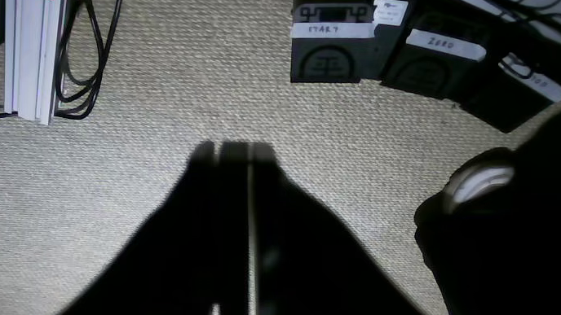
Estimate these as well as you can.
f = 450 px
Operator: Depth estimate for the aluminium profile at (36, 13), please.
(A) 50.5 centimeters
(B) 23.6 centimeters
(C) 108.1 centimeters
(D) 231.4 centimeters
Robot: A
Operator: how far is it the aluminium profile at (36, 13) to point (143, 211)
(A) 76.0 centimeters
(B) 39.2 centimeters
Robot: B
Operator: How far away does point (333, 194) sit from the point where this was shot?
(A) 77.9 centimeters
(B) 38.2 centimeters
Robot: A
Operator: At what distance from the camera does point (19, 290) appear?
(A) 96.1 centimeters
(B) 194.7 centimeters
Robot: A
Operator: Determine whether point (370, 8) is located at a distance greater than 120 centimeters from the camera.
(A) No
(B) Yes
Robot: A
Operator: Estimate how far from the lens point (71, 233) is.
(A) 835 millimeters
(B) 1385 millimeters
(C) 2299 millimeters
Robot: A
